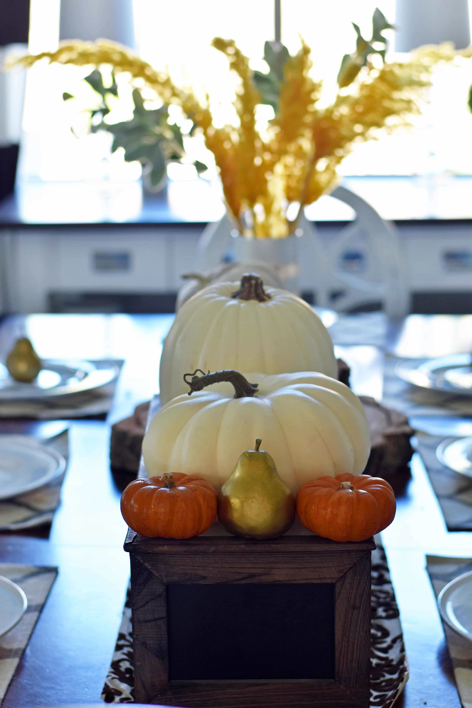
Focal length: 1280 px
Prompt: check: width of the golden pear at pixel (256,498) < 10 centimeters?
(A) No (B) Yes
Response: (B) Yes

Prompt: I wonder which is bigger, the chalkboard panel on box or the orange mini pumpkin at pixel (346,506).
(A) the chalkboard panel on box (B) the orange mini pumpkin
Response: (A) the chalkboard panel on box

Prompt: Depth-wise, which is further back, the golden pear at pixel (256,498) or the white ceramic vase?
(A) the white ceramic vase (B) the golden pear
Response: (A) the white ceramic vase

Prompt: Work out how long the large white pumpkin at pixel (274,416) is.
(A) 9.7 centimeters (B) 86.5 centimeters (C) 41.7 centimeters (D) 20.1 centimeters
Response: (D) 20.1 centimeters

